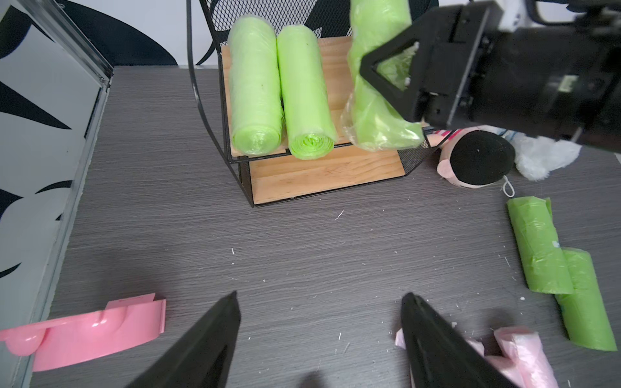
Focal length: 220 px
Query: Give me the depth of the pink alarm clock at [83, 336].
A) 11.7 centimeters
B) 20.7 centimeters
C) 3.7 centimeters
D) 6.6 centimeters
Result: B
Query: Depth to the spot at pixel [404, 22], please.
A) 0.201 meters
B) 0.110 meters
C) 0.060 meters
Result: A
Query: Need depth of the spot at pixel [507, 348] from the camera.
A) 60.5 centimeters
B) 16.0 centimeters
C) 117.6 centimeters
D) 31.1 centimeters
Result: D
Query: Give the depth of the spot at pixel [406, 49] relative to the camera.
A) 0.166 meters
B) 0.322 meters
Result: A
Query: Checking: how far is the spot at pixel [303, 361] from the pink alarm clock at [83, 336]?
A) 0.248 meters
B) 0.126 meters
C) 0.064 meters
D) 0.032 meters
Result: A
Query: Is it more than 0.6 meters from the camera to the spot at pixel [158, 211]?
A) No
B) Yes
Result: A
